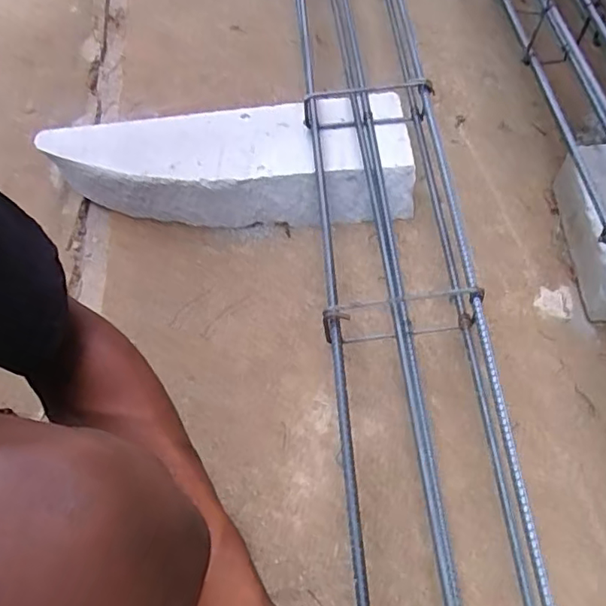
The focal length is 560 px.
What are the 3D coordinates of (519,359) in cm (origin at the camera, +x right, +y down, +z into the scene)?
(24.3, 6.4, 62.7)

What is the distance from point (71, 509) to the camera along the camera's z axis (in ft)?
0.561

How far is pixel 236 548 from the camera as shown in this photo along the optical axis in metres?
0.331

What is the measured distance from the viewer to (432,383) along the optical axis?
62.4 cm

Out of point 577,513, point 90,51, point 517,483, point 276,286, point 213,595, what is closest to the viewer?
point 213,595

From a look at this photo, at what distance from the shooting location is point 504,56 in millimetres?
902

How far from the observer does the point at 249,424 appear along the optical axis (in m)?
0.611

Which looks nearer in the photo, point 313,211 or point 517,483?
point 517,483

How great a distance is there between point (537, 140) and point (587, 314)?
0.290 m

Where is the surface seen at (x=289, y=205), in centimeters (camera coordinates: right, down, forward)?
(-1.8, -12.4, 71.2)

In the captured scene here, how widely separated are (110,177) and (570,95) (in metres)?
0.602

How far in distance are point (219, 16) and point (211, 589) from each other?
974 millimetres

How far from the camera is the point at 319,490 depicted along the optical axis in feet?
1.877

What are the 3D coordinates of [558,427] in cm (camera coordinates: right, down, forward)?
(26.8, 13.1, 58.7)

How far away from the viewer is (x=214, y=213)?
0.729 metres

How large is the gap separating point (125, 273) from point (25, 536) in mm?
600

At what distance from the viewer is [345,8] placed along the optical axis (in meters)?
0.877

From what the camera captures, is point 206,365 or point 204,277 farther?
point 204,277

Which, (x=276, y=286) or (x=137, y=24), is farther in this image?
(x=137, y=24)

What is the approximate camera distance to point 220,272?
0.715 meters

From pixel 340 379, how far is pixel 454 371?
18.7 cm

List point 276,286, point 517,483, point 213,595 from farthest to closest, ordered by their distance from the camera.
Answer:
point 276,286, point 517,483, point 213,595

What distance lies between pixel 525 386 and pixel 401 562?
23.1 cm
